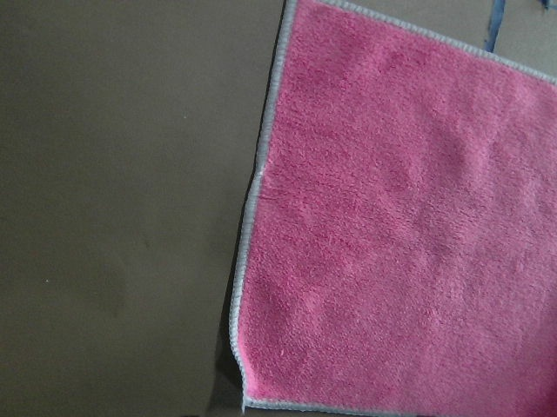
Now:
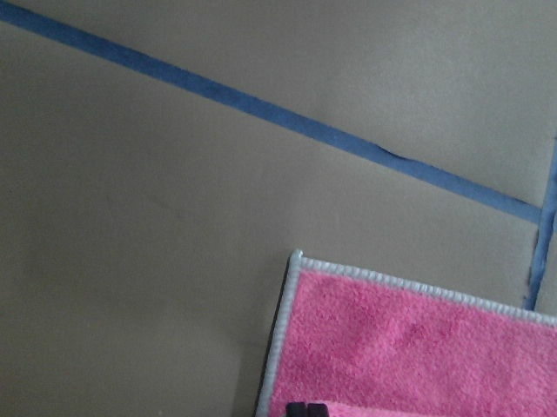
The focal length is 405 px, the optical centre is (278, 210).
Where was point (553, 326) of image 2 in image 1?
[508, 65]
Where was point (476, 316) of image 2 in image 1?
[446, 51]
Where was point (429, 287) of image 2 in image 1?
[407, 24]
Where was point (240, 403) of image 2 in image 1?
[251, 107]
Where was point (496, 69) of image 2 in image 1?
out of view
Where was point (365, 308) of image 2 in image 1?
[354, 34]
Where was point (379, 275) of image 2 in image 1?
[365, 9]
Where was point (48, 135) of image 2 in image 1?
out of view
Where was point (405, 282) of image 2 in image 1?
[387, 17]
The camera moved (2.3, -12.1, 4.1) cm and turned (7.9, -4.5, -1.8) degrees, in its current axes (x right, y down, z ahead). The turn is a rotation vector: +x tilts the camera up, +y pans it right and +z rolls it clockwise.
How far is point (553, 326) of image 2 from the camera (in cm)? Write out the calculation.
Same point in image 1: (508, 65)
Lens distortion: small
Without the rotation = (508, 65) rotated by (-7.9, 4.5, 1.8) degrees = (546, 128)
Parallax in y = 128 - 326 = -198 px
Pixels from centre = 128 - 210 = -82 px
Depth = (focal length * move down - pixels from centre * move ahead) / parallax = (405 * (-12.1) - (-82) * 4.1) / (-198) = (-4900.5 - (-336.2)) / (-198) = -4564.3 / (-198) = 23.1 cm
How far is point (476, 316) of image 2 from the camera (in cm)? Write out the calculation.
Same point in image 1: (446, 51)
Lens distortion: small
Without the rotation = (446, 51) rotated by (-7.9, 4.5, 1.8) degrees = (481, 114)
Parallax in y = 114 - 316 = -202 px
Pixels from centre = 114 - 210 = -96 px
Depth = (focal length * move down - pixels from centre * move ahead) / parallax = (405 * (-12.1) - (-96) * 4.1) / (-202) = (-4900.5 - (-393.6)) / (-202) = -4506.9 / (-202) = 22.3 cm
